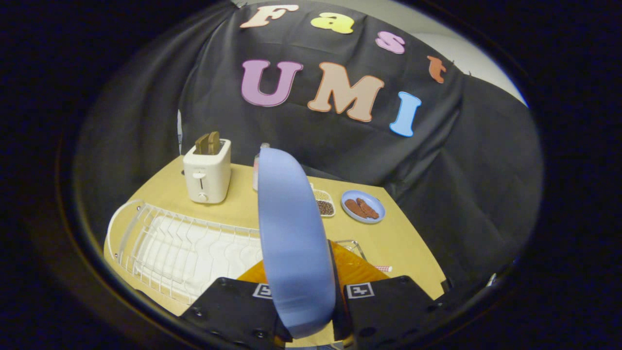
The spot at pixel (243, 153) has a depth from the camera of 85 cm.
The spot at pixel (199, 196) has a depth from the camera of 39 cm.
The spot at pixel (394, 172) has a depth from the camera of 97 cm.
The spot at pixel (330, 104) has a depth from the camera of 74 cm.
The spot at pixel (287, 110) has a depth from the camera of 74 cm.
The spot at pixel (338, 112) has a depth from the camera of 77 cm.
